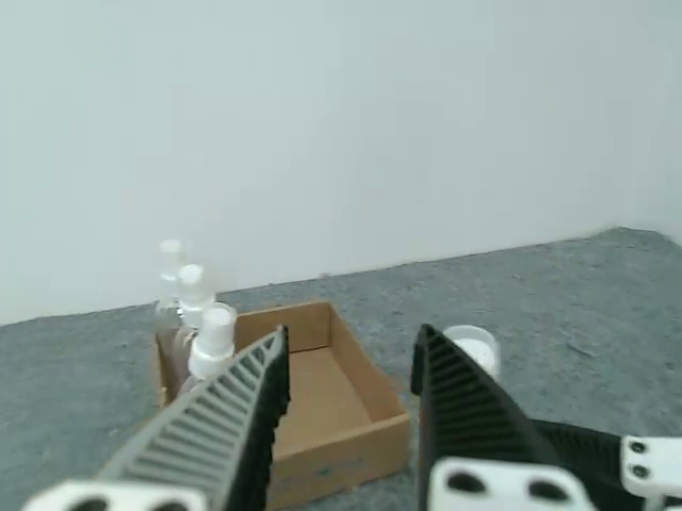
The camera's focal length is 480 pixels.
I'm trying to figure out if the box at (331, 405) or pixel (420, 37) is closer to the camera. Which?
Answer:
It's the box at (331, 405).
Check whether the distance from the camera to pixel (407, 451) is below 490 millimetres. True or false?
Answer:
True
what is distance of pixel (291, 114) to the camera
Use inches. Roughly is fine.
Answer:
Close to 18 inches.
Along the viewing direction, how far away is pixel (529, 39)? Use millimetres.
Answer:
501 millimetres.
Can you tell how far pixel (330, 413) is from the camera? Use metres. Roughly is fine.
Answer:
Pixel (330, 413) sits about 0.37 metres away.
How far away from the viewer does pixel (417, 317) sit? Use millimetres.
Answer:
Looks like 477 millimetres.
